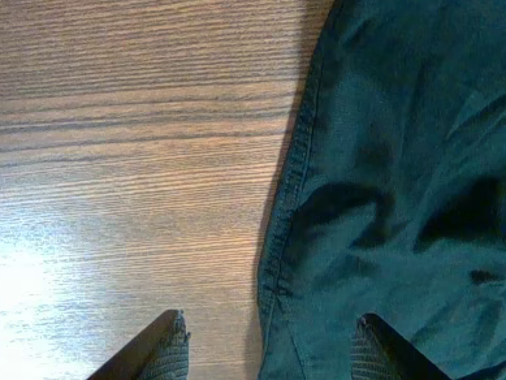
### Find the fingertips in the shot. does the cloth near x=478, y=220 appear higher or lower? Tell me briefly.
The cloth near x=478, y=220 is higher in the shot.

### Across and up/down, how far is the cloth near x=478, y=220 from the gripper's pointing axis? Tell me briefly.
It's 11.0 cm to the right and 4.1 cm down.

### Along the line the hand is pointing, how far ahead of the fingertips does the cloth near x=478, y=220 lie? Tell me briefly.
Something like 12.1 cm.

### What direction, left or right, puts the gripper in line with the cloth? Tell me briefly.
Confirmed: right.

